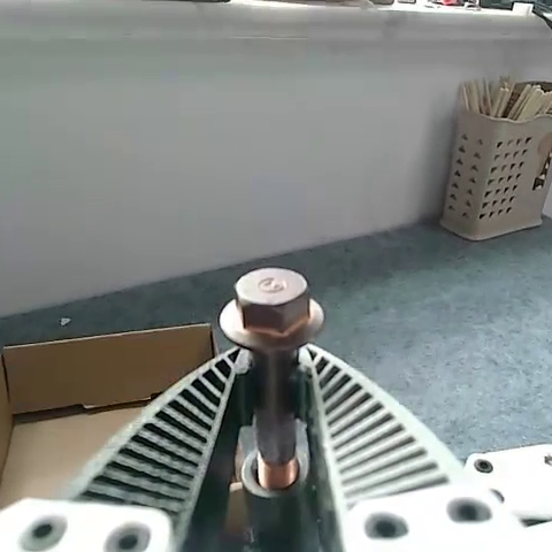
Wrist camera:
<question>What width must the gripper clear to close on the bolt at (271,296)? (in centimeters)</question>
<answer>1.6</answer>
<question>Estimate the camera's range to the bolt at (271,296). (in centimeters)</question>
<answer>11.0</answer>
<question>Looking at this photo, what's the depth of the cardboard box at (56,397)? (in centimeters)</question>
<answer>37.7</answer>
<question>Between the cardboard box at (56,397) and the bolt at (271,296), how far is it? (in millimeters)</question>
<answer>324</answer>
